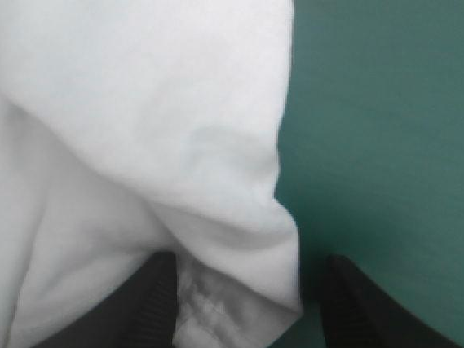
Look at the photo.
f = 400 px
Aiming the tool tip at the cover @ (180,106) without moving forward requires 0.02m left and 0.05m up.
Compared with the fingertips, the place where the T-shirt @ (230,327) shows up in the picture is lower.
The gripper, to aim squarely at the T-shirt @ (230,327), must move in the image down.
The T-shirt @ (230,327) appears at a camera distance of 0.12m.
